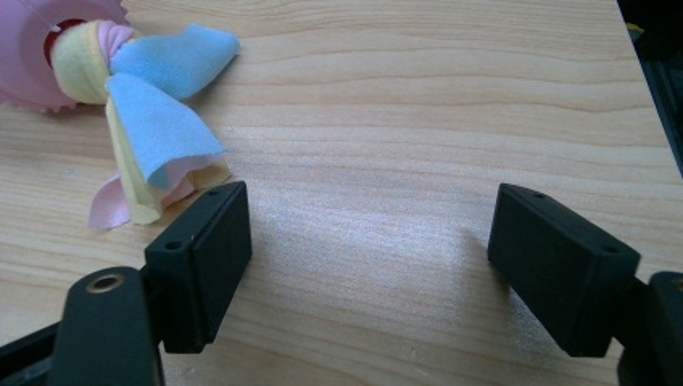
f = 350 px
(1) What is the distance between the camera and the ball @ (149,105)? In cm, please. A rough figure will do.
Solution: 9 cm
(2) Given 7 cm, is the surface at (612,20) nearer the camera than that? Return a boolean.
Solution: false
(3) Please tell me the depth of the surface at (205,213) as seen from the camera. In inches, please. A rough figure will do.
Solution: 3 in
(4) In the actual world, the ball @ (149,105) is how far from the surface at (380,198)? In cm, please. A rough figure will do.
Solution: 7 cm
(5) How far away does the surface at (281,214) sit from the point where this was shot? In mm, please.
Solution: 109 mm
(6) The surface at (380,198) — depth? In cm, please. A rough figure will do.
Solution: 11 cm
